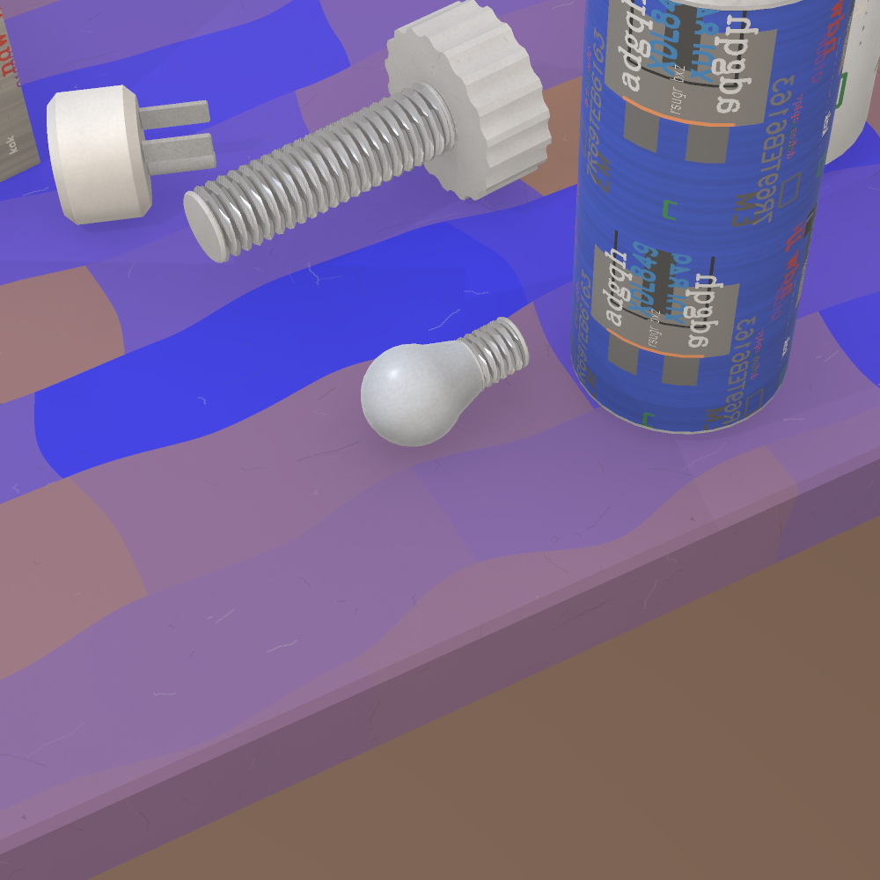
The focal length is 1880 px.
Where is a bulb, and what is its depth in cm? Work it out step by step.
Pixel: (437, 381)
Endpoints: (362, 409), (528, 362)
Size in the image = sqrt((528 - 362)^2 + (409 - 362)^2) = 173 px
Real size: about 4.2 cm
Distance = focal length * real size / size in the image = 1880 * 4.2 / 173 = 45.6 cm
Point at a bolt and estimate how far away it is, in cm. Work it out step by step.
Pixel: (429, 115)
Endpoints: (191, 228), (532, 69)
Size in the image = sqrt((532 - 191)^2 + (228 - 69)^2) = 376 px
Real size: about 9.4 cm
Distance = focal length * real size / size in the image = 1880 * 9.4 / 376 = 47.0 cm
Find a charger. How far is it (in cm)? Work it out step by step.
Pixel: (118, 151)
Endpoints: (51, 160), (211, 141)
Size in the image = sqrt((211 - 51)^2 + (160 - 141)^2) = 161 px
Real size: about 4.1 cm
Distance = focal length * real size / size in the image = 1880 * 4.1 / 161 = 47.9 cm
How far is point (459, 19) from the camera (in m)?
0.473
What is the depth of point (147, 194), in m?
0.487
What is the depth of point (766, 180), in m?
0.383
